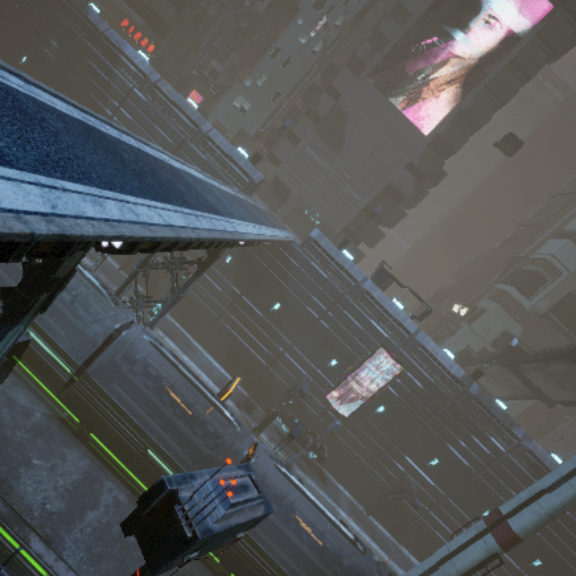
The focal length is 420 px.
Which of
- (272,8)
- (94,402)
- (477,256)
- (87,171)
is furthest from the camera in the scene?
(477,256)

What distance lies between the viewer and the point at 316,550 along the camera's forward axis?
2010cm

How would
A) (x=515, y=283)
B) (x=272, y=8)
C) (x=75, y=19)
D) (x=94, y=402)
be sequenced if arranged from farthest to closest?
(x=515, y=283)
(x=272, y=8)
(x=75, y=19)
(x=94, y=402)

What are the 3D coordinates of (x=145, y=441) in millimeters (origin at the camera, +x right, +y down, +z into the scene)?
(-6651, 7192, 18705)

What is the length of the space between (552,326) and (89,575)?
2012 inches

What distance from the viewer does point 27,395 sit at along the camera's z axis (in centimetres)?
1905

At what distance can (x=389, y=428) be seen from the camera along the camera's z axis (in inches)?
1404

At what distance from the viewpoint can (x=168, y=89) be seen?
3496 centimetres

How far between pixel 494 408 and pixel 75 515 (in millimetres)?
31602

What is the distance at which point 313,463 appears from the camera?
35668 millimetres

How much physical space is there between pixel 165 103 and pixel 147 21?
15188 mm

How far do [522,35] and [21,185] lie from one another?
65151 millimetres

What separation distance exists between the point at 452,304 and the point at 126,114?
50.2 meters

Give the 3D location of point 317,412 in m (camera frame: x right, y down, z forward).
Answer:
(2.40, 10.73, 35.89)

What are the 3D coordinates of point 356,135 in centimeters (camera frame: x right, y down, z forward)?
(649, -1501, 4400)

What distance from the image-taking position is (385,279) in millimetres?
36960

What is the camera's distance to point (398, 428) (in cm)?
3559

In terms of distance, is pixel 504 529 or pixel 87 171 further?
pixel 504 529

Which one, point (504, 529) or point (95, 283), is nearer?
point (95, 283)

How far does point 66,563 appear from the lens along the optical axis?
13844 millimetres

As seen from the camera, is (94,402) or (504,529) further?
(504,529)

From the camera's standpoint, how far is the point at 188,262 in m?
21.8

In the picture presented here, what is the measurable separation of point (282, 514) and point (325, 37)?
43856mm
